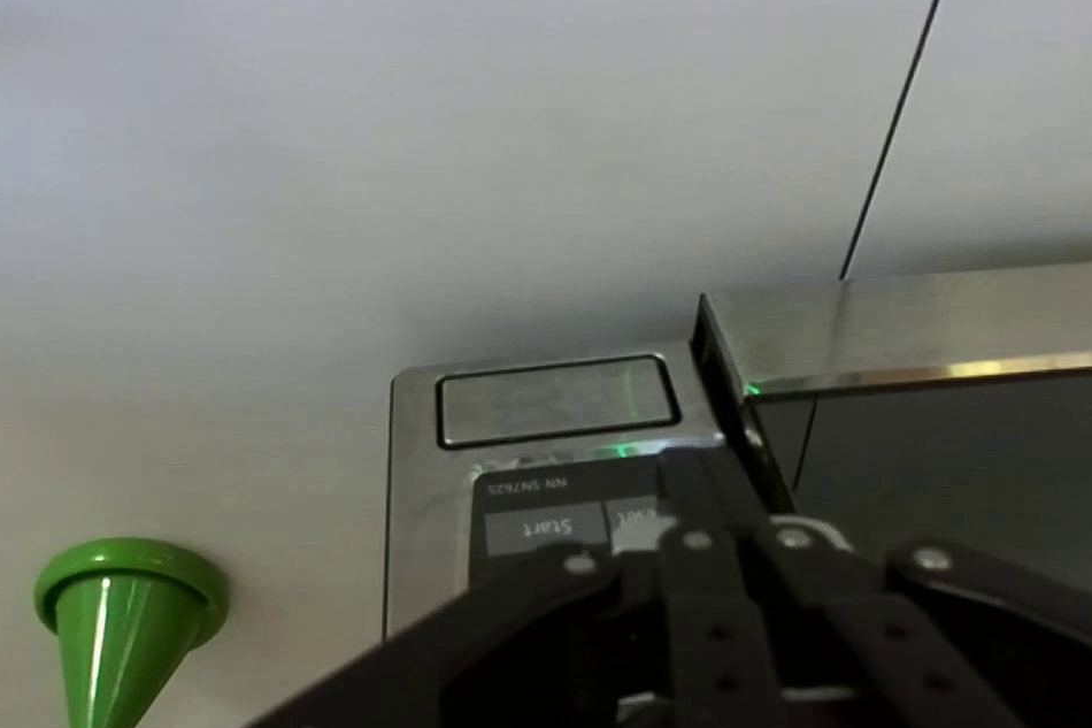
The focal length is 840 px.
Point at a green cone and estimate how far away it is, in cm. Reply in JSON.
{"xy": [129, 592], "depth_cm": 31.3}
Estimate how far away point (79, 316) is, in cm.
24.7
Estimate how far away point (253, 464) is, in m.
0.30
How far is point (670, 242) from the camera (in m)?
0.25
